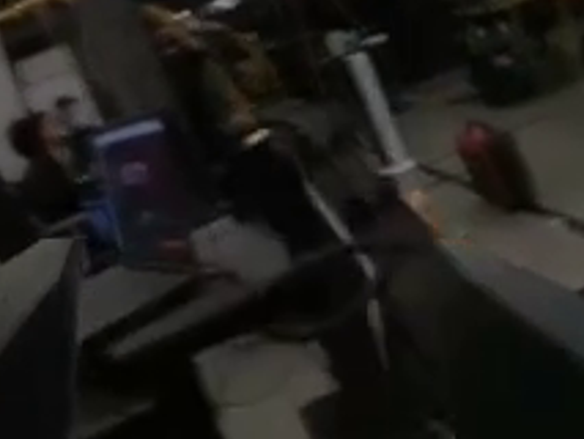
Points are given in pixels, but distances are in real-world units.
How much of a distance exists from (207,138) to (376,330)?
78.0 cm

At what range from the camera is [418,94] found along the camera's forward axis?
570.6cm

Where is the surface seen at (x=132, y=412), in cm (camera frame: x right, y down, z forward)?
(-22.3, 26.4, 124.4)

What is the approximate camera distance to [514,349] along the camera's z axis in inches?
3.55

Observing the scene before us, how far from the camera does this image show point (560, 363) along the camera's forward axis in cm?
8.2

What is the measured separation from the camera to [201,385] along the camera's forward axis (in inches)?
51.43

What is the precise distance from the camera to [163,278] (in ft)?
4.640

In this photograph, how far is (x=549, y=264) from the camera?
364.6cm

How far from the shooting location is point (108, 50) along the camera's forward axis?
1.383 meters

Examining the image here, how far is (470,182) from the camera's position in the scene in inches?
192.63

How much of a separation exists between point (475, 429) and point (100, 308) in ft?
4.412

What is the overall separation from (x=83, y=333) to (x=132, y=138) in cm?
32.4

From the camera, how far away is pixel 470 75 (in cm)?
569.5

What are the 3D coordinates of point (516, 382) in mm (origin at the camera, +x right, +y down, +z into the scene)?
(21, 15, 90)

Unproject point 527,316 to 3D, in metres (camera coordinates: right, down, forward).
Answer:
(0.022, 0.009, 0.089)

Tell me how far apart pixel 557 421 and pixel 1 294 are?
0.171ft

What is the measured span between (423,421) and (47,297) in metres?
0.669
